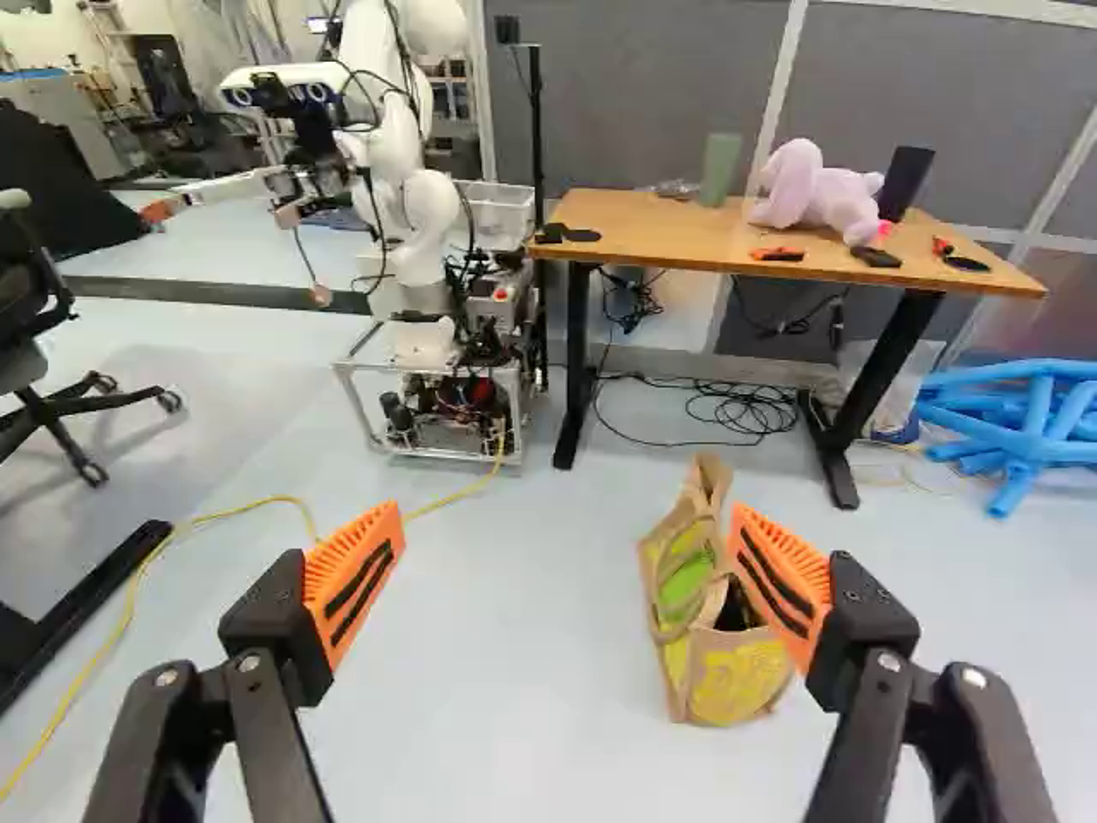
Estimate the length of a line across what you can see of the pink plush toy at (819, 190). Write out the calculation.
Actual size ≈ 25.9 cm
Endpoints: (760, 176), (877, 204)
Apparent size = √((877 - 760)² + (204 - 176)²) = 120 px
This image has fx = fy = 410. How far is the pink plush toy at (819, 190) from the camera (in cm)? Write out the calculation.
Depth = focal length × actual size / apparent size = 410 × 25.9 / 120 = 88.5 cm
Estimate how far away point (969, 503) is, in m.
1.232
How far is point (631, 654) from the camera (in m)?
0.935
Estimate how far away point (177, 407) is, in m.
1.570
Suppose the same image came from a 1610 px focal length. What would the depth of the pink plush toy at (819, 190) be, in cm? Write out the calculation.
Depth = focal length × actual size / apparent size = 1610 × 25.9 / 120 = 347.5 cm
